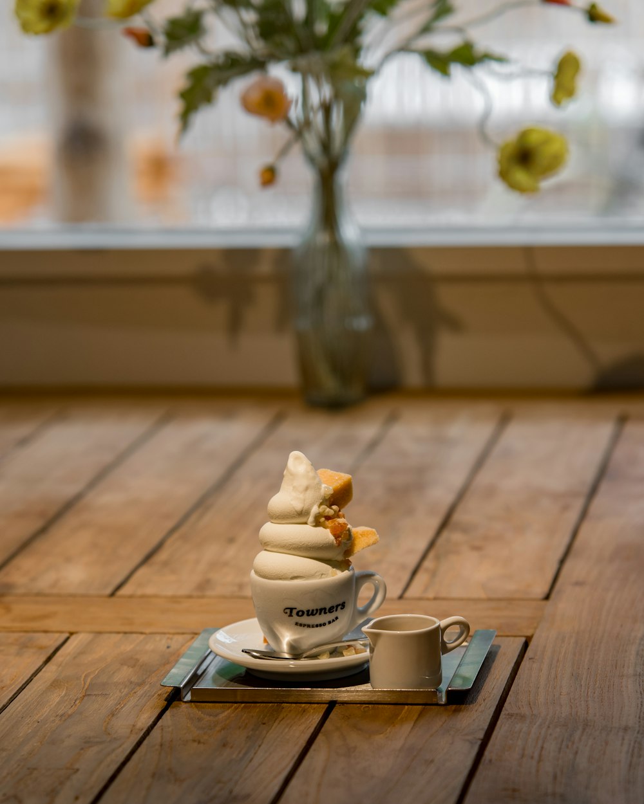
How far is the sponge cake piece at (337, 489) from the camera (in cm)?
193.4
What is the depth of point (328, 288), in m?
2.89
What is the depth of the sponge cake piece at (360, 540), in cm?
194.0
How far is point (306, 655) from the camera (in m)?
1.94
